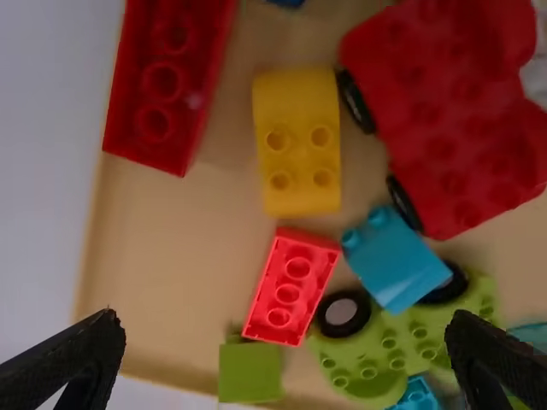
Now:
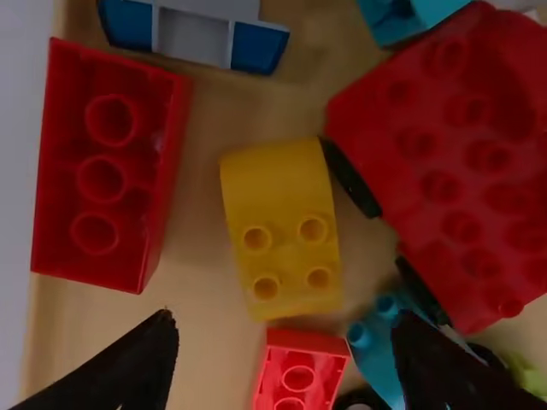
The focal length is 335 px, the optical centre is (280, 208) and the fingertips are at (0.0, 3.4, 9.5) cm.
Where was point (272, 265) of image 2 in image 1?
[286, 164]
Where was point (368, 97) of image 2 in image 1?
[375, 32]
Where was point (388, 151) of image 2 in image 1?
[387, 76]
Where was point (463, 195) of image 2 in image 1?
[443, 118]
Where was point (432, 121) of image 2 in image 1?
[425, 56]
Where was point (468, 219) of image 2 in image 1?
[446, 140]
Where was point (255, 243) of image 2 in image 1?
[275, 144]
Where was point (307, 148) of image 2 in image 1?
[323, 72]
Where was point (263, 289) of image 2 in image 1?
[278, 183]
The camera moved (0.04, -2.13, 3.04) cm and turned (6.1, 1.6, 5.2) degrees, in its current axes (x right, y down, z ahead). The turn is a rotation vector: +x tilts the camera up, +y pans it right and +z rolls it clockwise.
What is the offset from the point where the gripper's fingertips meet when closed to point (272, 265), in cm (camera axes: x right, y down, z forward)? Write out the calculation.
Same point in image 1: (286, 164)
Lens distortion: small
Without the rotation = (286, 164) rotated by (-6.1, -1.6, -5.2) degrees = (274, 200)
Shift in y = 200 - 265 = -65 px
Pixels from centre = 200 - 208 = -8 px
Depth = (focal length * move down - pixels from centre * move ahead) / shift = (335 * (-2.13) - (-8) * 3.04) / (-65) = (-713.55 - (-24.32)) / (-65) = -689.23 / (-65) = 10.6 cm
Right of the camera = (x - centre x) * depth / focal length = (272 - 280) * 10.6 / 335 = -0.3 cm
Down from the camera = (y - centre y) * depth / focal length = (265 - 208) * 10.6 / 335 = 1.8 cm
Offset = (right, down, depth) - fingertips = (-0.3, 1.8, 10.6) - (0.0, 3.4, 9.5) = (-0.3, -1.6, 1.1) cm
Between the fingers? no
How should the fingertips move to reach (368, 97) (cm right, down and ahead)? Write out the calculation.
Same point in image 1: (375, 32)
Lens distortion: small
Without the rotation = (375, 32) rotated by (-6.1, -1.6, -5.2) degrees = (347, 69)
Shift in y = 69 - 97 = -28 px
Pixels from centre = 69 - 208 = -139 px
Depth = (focal length * move down - pixels from centre * move ahead) / shift = (335 * (-2.13) - (-139) * 3.04) / (-28) = (-713.55 - (-422.56)) / (-28) = -290.99 / (-28) = 10.4 cm
Right of the camera = (x - centre x) * depth / focal length = (368 - 280) * 10.4 / 335 = 2.7 cm
Down from the camera = (y - centre y) * depth / focal length = (97 - 208) * 10.4 / 335 = -3.4 cm
Offset = (right, down, depth) - fingertips = (2.7, -3.4, 10.4) - (0.0, 3.4, 9.5) = (2.7, -6.8, 0.9) cm
Between the fingers? no
